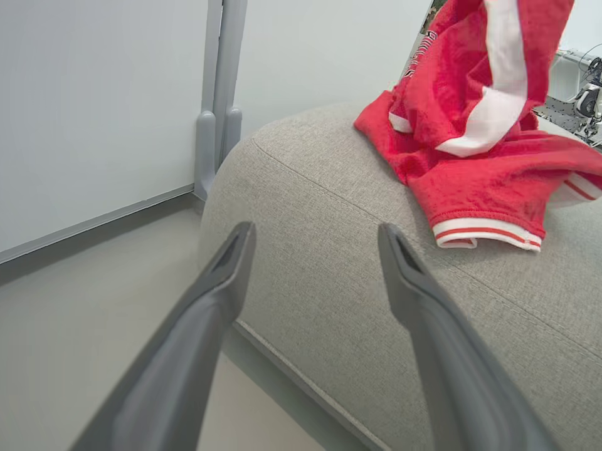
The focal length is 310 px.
<question>Find the distance between the spot at (543, 44) and the camera. Measure in millimetres. Return JSON.</question>
<answer>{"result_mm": 231}</answer>
<question>Find the distance between the spot at (151, 238) and the camera. Measure in millimetres. Return JSON.</question>
<answer>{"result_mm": 615}</answer>
<question>Find the distance between the spot at (559, 104) and the camera. Measure in millimetres. Return JSON.</question>
<answer>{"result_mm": 2105}</answer>
